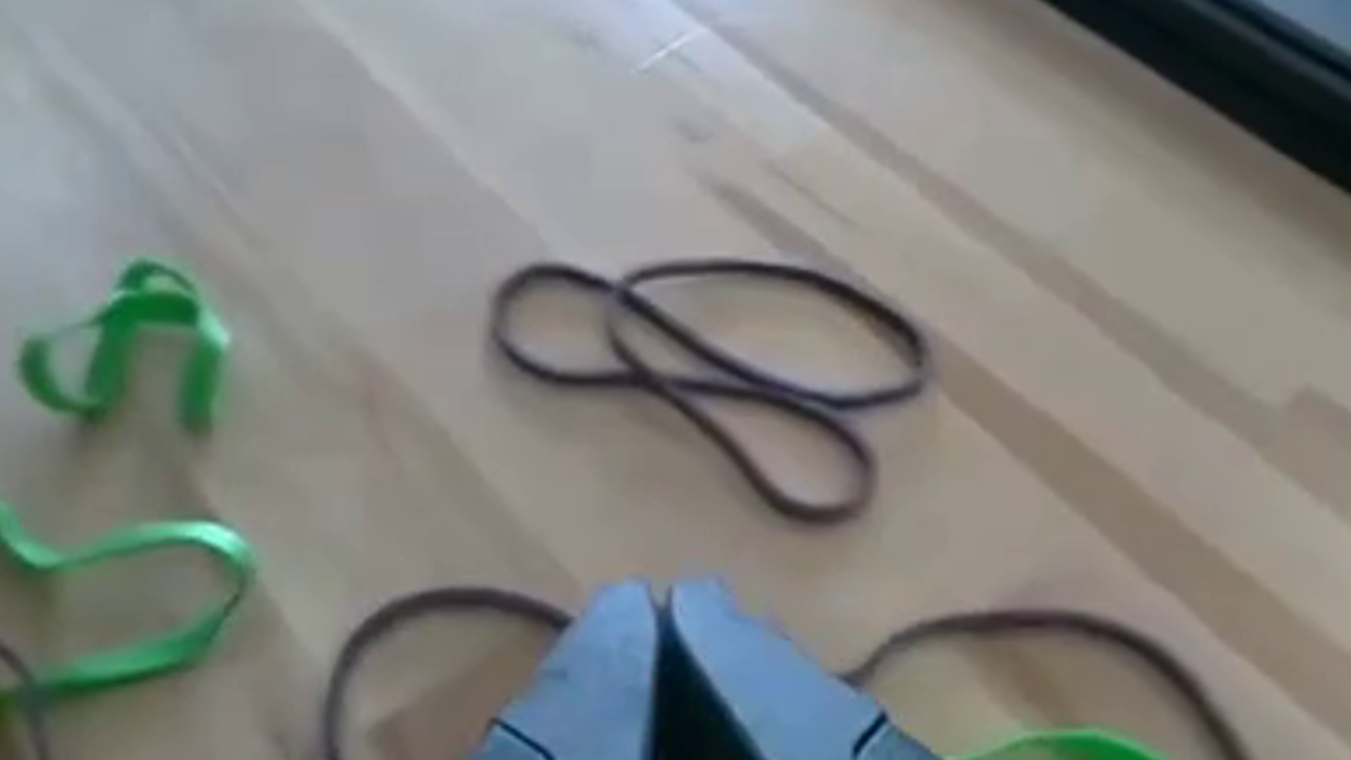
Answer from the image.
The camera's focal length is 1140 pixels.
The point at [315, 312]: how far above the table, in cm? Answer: 0.0
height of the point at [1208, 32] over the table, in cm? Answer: 1.6
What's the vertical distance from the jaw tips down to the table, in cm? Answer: 7.6
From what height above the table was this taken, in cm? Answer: 17.3
